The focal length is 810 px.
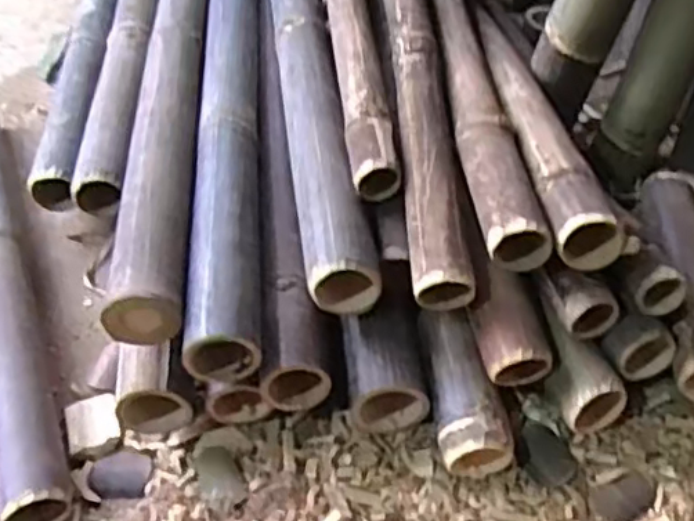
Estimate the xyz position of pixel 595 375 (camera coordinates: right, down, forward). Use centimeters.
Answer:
(20.4, 9.4, 65.4)

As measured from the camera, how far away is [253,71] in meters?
0.957

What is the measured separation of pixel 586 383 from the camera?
65.3 centimetres

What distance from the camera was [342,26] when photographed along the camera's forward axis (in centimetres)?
88.3

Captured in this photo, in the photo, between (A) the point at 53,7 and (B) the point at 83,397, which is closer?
(B) the point at 83,397

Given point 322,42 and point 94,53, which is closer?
point 322,42

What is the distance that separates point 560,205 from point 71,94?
2.202 feet

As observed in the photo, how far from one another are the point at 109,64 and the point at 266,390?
56.7cm

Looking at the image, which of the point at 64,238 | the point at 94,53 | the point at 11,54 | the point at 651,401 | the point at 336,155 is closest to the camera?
the point at 651,401

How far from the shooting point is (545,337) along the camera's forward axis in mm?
677

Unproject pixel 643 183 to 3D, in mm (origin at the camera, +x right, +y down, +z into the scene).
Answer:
(328, -86, 873)

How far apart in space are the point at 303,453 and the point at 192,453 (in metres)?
0.102

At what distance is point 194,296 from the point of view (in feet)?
2.212

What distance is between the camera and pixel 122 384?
2.314ft

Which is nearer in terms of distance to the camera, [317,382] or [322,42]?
[317,382]

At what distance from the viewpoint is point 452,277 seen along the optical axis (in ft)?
2.155

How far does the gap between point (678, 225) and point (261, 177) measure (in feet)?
1.374

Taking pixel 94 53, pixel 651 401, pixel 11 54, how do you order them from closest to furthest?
pixel 651 401 → pixel 94 53 → pixel 11 54

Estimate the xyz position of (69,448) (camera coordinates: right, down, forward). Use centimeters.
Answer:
(-25.0, 17.0, 75.0)

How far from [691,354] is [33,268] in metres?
0.686

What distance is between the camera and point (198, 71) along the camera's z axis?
944 millimetres

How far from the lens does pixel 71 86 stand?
1.052 meters
